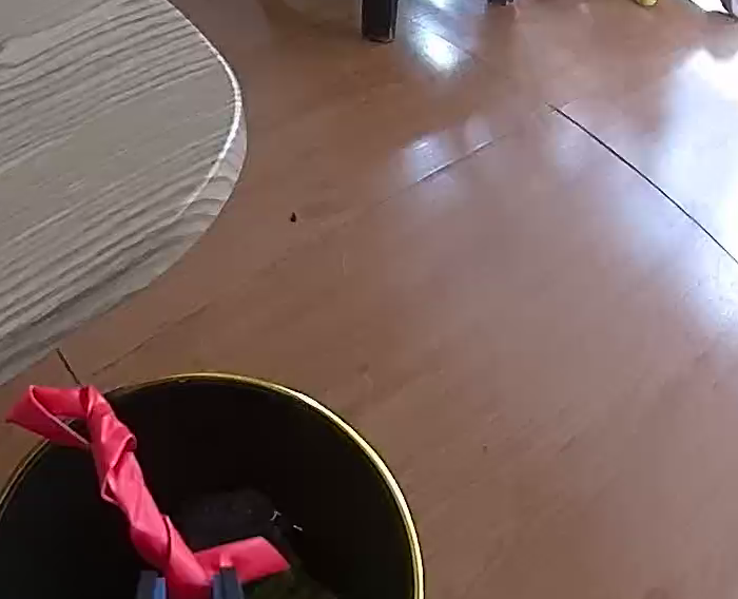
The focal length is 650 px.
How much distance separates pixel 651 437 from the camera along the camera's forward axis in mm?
633

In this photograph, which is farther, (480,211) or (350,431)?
(480,211)

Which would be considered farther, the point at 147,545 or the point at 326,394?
the point at 326,394

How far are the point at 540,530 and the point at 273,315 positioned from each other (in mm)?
347

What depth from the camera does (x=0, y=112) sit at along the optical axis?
8.69 inches

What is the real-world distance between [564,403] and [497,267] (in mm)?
179

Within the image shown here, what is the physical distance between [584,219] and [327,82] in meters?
0.42

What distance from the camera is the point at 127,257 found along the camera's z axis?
0.586 ft

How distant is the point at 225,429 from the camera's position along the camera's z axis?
0.39 m

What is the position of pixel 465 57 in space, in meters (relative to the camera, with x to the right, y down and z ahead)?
(0.177, -0.401, 1.018)

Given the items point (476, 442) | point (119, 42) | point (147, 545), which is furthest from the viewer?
point (476, 442)

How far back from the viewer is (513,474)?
59.5 centimetres

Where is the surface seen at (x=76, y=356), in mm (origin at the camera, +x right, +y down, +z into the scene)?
(-309, 56, 636)

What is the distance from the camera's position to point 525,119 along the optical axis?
36.43 inches

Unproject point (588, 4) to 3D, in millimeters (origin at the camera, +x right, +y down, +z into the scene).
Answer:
(495, -627, 1214)

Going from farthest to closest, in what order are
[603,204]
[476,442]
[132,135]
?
1. [603,204]
2. [476,442]
3. [132,135]

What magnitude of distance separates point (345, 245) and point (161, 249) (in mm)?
563

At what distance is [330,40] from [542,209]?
0.46 metres

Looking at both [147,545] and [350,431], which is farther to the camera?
[350,431]

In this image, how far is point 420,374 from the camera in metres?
0.65

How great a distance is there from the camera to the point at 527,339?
689mm

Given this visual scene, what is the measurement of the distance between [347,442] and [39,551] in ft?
0.66

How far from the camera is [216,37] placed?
1.03 metres
